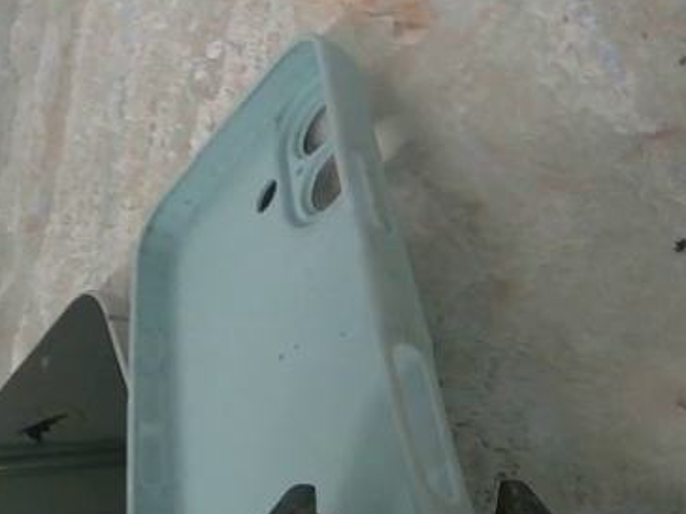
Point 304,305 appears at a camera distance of 0.134 m.
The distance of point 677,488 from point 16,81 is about 0.257 m.
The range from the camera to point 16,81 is 0.274 m.
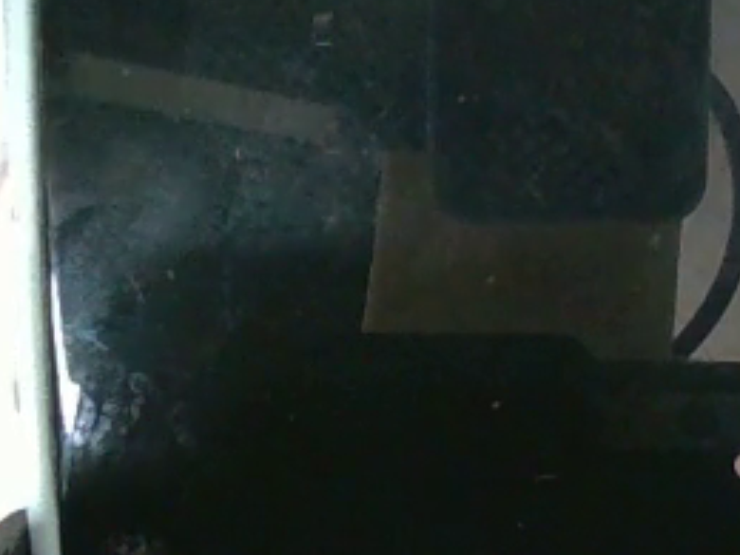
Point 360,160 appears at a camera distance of 0.085 m.
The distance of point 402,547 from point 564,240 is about 0.027 m.
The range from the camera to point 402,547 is 0.089 m.
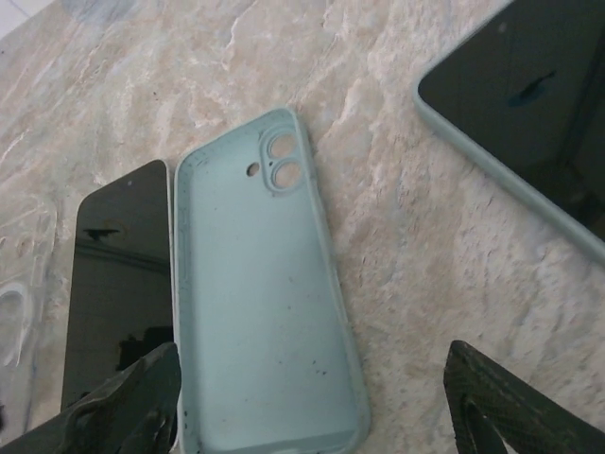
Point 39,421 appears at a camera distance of 0.185 m.
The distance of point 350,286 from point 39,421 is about 0.175 m.
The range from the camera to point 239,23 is 0.240 m.
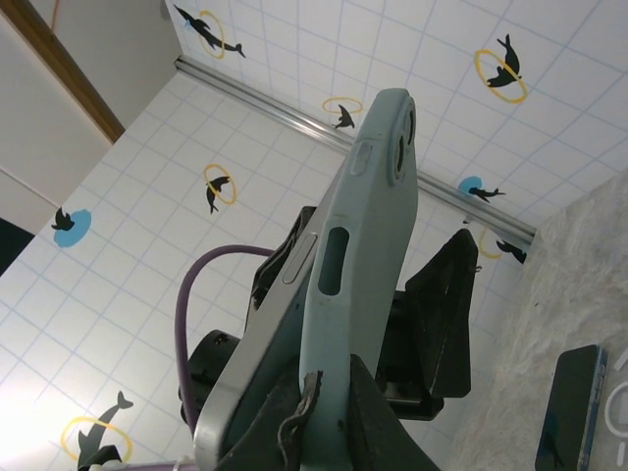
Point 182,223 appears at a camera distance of 0.850 m.
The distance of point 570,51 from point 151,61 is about 2.067 m.
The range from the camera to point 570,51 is 0.498 m.
